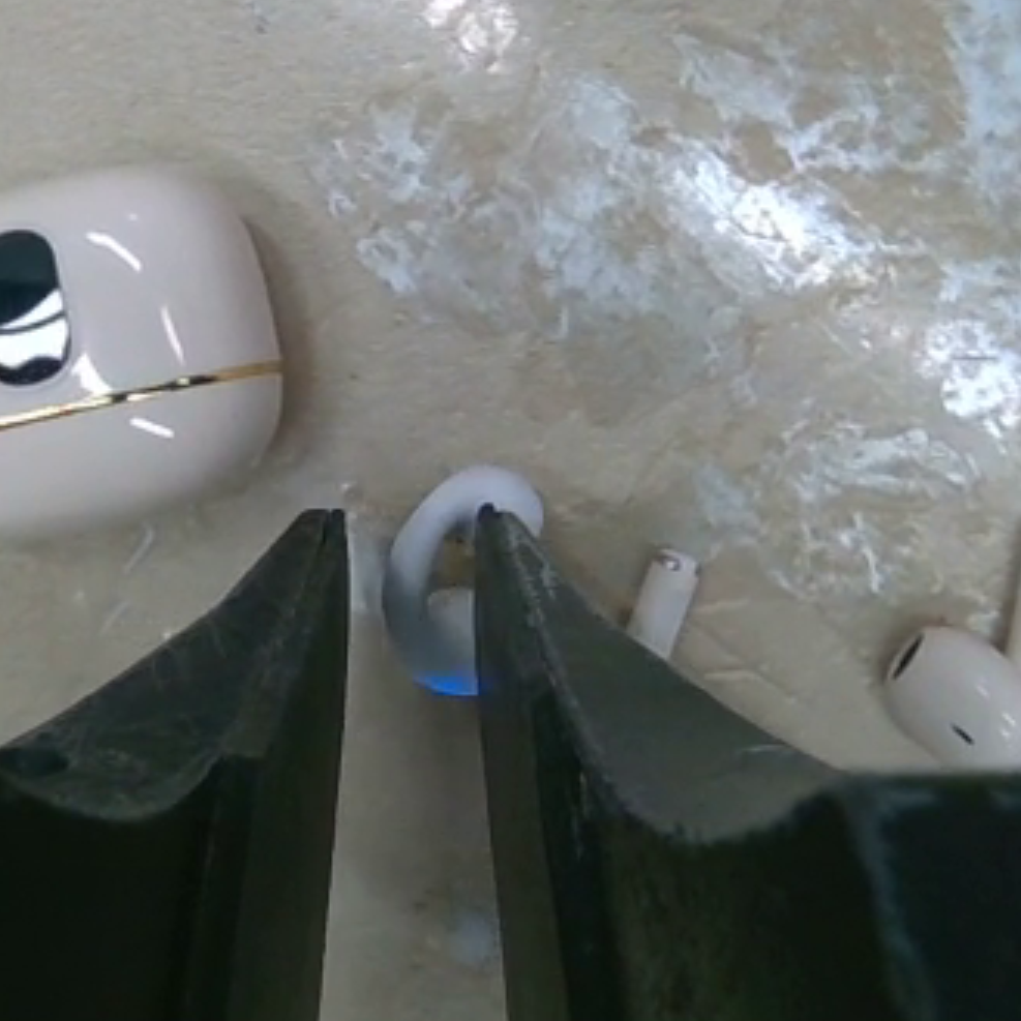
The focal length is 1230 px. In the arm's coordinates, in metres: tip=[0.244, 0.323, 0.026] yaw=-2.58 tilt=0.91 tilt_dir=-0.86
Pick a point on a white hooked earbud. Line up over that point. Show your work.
White hooked earbud: pixel (439, 563)
Spot straight below the gripper: (423, 529)
Offset right in the picture ~ 0.002 m
Offset up in the picture ~ -0.005 m
Picture right, in the arm's axes = (cos(yaw), sin(yaw)) = (cos(-2.58), sin(-2.58)) = (-0.846, -0.533)
Picture up, in the arm's axes = (-sin(yaw), cos(yaw)) = (0.533, -0.846)
Move = offset right * picture right + offset up * picture up = 0.002 * (-0.846, -0.533) + (-0.005) * (0.533, -0.846) = (-0.004, 0.003) m
New position = tip + move = (0.244, 0.323) + (-0.004, 0.003) = (0.240, 0.326) m
Length of the move = sqrt((-0.004)**2 + 0.003**2) = 0.005 m
Lined up before the move (within 0.02 m)? 0.005 < 0.02, so yes
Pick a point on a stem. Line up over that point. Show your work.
Stem: pixel (662, 600)
Spot straight below the gripper: (423, 529)
Offset right in the picture ~ 0.031 m
Offset up in the picture ~ -0.009 m
Picture right, in the arm's axes = (cos(yaw), sin(yaw)) = (cos(-2.58), sin(-2.58)) = (-0.846, -0.533)
Picture up, in the arm's axes = (-sin(yaw), cos(yaw)) = (0.533, -0.846)
Move = offset right * picture right + offset up * picture up = 0.031 * (-0.846, -0.533) + (-0.009) * (0.533, -0.846) = (-0.031, -0.009) m
New position = tip + move = (0.244, 0.323) + (-0.031, -0.009) = (0.213, 0.314) m
Length of the move = sqrt((-0.031)**2 + (-0.009)**2) = 0.032 m
Lined up before the move (within 0.02 m)? 0.032 >= 0.02, so no
